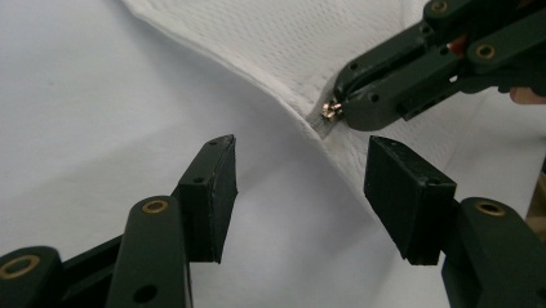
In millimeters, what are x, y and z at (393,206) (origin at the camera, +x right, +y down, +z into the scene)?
(36, 16, 84)

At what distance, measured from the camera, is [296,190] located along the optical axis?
0.496 feet

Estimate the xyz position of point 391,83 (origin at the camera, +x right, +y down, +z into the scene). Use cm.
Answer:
(4.3, -2.6, 10.1)

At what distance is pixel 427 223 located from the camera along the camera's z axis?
72 millimetres

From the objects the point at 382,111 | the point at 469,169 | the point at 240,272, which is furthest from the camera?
the point at 469,169

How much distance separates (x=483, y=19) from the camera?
0.113 m

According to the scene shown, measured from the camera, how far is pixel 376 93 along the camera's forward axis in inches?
4.02

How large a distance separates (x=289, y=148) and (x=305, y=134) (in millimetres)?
14

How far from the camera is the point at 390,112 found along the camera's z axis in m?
0.107

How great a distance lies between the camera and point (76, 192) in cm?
11.4

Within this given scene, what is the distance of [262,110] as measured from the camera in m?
0.162

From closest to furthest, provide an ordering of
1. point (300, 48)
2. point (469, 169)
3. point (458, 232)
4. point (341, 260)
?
point (458, 232), point (341, 260), point (300, 48), point (469, 169)

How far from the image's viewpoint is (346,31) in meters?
0.214

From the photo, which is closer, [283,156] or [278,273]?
[278,273]

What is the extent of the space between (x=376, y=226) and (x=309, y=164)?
5.4 cm

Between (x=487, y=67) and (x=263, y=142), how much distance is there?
0.101m

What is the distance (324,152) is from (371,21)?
0.133 m

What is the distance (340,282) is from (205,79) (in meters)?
0.130

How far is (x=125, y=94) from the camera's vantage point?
0.136m

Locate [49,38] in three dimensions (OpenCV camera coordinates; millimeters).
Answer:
(-106, -55, 132)

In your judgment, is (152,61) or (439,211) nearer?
(439,211)

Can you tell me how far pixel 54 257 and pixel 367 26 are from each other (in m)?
0.239

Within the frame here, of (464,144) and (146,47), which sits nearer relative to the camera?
(146,47)
